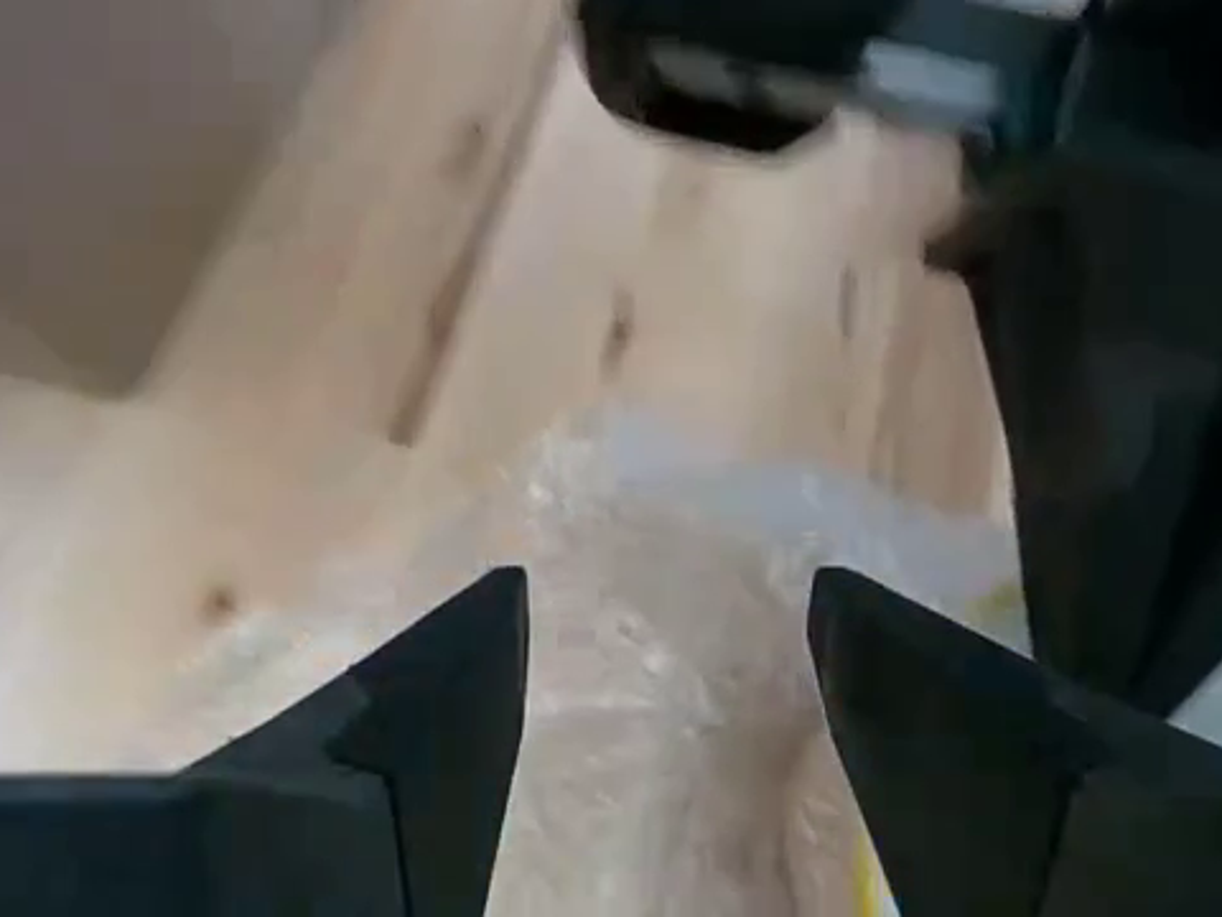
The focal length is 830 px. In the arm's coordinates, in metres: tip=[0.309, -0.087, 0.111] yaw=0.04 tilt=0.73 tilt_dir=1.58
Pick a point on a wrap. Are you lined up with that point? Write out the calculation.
Wrap: at (650, 689)
Spot straight below the gripper: (631, 709)
Gap right in the picture ≈ 0.005 m
Gap up in the picture ≈ 0.006 m
Picture right, in the arm's axes = (cos(yaw), sin(yaw)) = (cos(0.04), sin(0.04)) = (0.999, 0.040)
Picture up, in the arm's axes = (-sin(yaw), cos(yaw)) = (-0.040, 0.999)
Move = gap right · picture right + gap up · picture up = 0.005 · (0.999, 0.040) + 0.006 · (-0.040, 0.999) = (0.005, 0.006) m
Goal = tip + move = (0.309, -0.087) + (0.005, 0.006) = (0.314, -0.081) m
Distance to move = √(0.005² + 0.006²) = 0.008 m
Lined up (within 0.02 m)? 0.008 < 0.02, so yes
